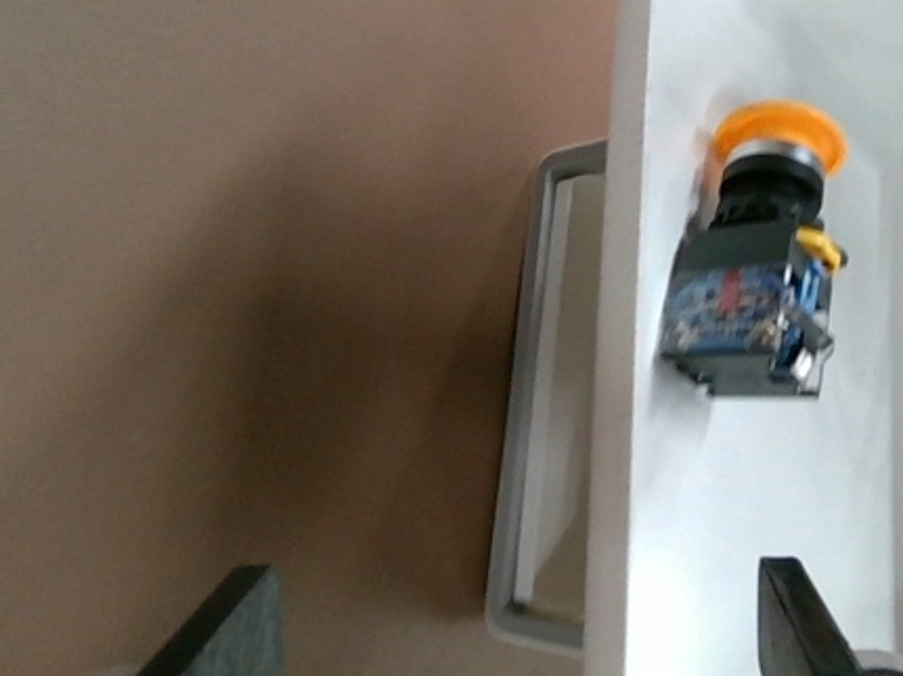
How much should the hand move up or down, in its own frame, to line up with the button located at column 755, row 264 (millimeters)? You'd move 60 millimeters up.
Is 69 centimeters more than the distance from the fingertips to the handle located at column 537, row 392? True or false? True.
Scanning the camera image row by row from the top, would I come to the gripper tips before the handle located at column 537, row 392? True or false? False.
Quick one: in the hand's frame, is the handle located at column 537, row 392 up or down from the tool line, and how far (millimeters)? It's 34 millimeters down.
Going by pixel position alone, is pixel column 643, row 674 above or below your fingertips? Pixel column 643, row 674 appears below the fingertips in the photo.
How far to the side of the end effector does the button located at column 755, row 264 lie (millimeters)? Looks like 57 millimeters right.
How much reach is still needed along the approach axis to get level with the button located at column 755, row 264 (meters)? Around 0.053 meters to go.
